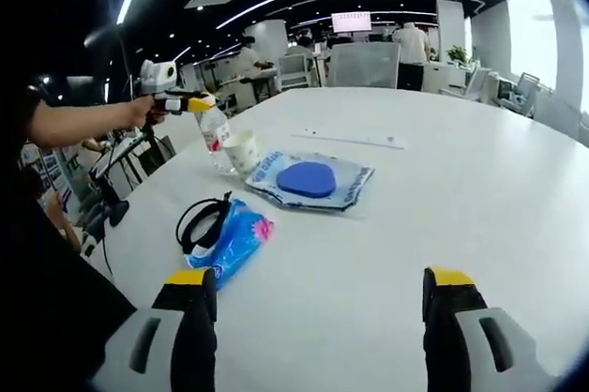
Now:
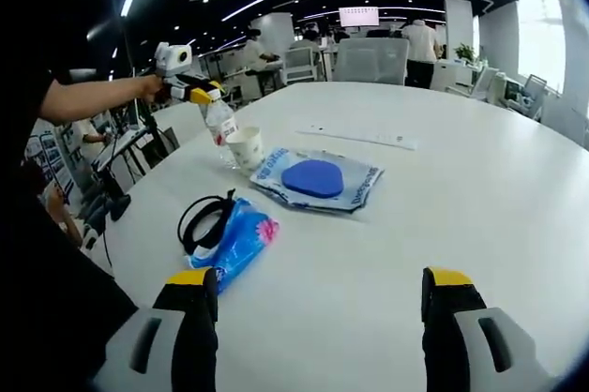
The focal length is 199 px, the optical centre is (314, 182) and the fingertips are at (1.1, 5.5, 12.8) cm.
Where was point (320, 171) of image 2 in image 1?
[313, 172]
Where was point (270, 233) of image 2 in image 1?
[266, 232]
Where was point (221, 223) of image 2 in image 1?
[218, 224]
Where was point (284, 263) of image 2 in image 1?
[280, 261]
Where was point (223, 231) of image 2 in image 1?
[220, 231]
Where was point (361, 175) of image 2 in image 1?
[353, 175]
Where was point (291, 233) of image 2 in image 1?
[286, 231]
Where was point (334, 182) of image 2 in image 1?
[327, 182]
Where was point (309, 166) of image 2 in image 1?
[303, 168]
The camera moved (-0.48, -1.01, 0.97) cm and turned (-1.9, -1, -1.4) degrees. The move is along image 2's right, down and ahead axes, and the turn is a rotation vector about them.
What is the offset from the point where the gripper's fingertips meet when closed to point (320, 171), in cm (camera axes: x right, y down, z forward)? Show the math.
In image 1: (313, 172)
Lens distortion: small
With the camera's turn undone = (313, 172) rotated by (1.9, 1, 1.4) degrees = (317, 165)
Parallax in y = 165 − 171 = -6 px, too small to triangulate
Depth by eye ≈ 34.0 cm
Right of the camera = (x − centre x) × depth ÷ focal length = (320 − 314) × 34.0 ÷ 199 = 1.0 cm
Down from the camera = (y − centre y) × depth ÷ focal length = (171 − 182) × 34.0 ÷ 199 = -1.9 cm
From the fingertips = (right, down, depth) − fingertips = (1.0, -1.9, 34.0) − (1.1, 5.5, 12.8) = (-0.1, -7.4, 21.2) cm
Between the fingers? no
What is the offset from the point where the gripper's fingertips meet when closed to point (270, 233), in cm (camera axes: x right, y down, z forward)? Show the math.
In image 1: (266, 232)
Lens distortion: small
With the camera's turn undone = (266, 232) rotated by (1.9, 1, 1.4) degrees = (269, 224)
Parallax in y = 224 − 233 = -9 px, too small to triangulate
Depth by eye ≈ 26.3 cm
Right of the camera ≈ -6.0 cm
Down from the camera ≈ 7.0 cm
From the fingertips = (right, down, depth) − fingertips = (-6.0, 7.0, 26.3) − (1.1, 5.5, 12.8) = (-7.1, 1.5, 13.5) cm
Between the fingers? no
